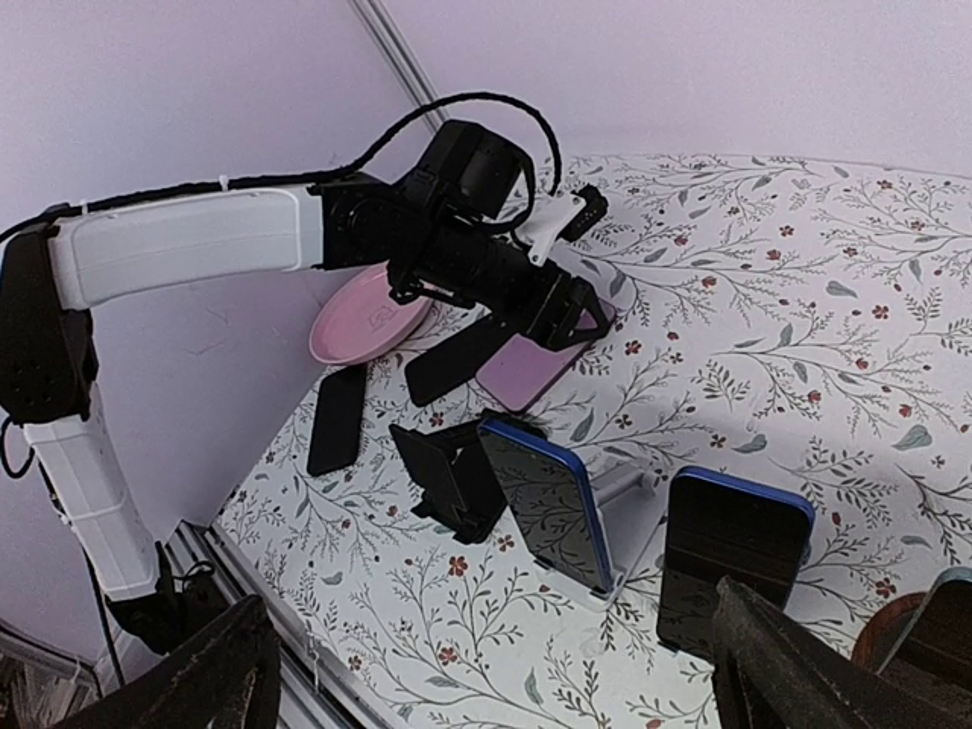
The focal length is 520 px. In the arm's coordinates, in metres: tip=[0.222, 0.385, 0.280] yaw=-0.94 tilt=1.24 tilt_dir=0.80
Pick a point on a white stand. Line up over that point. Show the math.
White stand: pixel (632, 508)
Where the gripper would land: (680, 698)
Gap right in the image ≈ -0.011 m
Gap up in the image ≈ 0.147 m
Image right, in the arm's axes = (cos(yaw), sin(yaw)) = (cos(-0.94), sin(-0.94)) = (0.590, -0.808)
Image up, in the arm's axes = (-sin(yaw), cos(yaw)) = (0.808, 0.590)
Move = gap right × image right + gap up × image up = -0.011 × (0.590, -0.808) + 0.147 × (0.808, 0.590) = (0.112, 0.096) m
Target = tip + move = (0.222, 0.385) + (0.112, 0.096) = (0.334, 0.481) m
Distance to move = √(0.112² + 0.096²) = 0.148 m
Lined up already (within 0.02 m)? 0.148 ≥ 0.02, so no
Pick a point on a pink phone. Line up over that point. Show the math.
Pink phone: pixel (521, 371)
Where the gripper would land: (680, 698)
Gap right in the image ≈ -0.093 m
Gap up in the image ≈ 0.317 m
Image right, in the arm's axes = (cos(yaw), sin(yaw)) = (cos(-0.94), sin(-0.94)) = (0.590, -0.808)
Image up, in the arm's axes = (-sin(yaw), cos(yaw)) = (0.808, 0.590)
Move = gap right × image right + gap up × image up = -0.093 × (0.590, -0.808) + 0.317 × (0.808, 0.590) = (0.201, 0.262) m
Target = tip + move = (0.222, 0.385) + (0.201, 0.262) = (0.423, 0.647) m
Distance to move = √(0.201² + 0.262²) = 0.330 m
Lined up already (within 0.02 m)? 0.330 ≥ 0.02, so no
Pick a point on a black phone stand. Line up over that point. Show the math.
Black phone stand: pixel (447, 462)
Where the gripper would land: (680, 698)
Gap right in the image ≈ -0.120 m
Gap up in the image ≈ 0.170 m
Image right, in the arm's axes = (cos(yaw), sin(yaw)) = (cos(-0.94), sin(-0.94)) = (0.590, -0.808)
Image up, in the arm's axes = (-sin(yaw), cos(yaw)) = (0.808, 0.590)
Move = gap right × image right + gap up × image up = -0.120 × (0.590, -0.808) + 0.170 × (0.808, 0.590) = (0.067, 0.197) m
Target = tip + move = (0.222, 0.385) + (0.067, 0.197) = (0.289, 0.582) m
Distance to move = √(0.067² + 0.197²) = 0.208 m
Lined up already (within 0.02 m)? 0.208 ≥ 0.02, so no
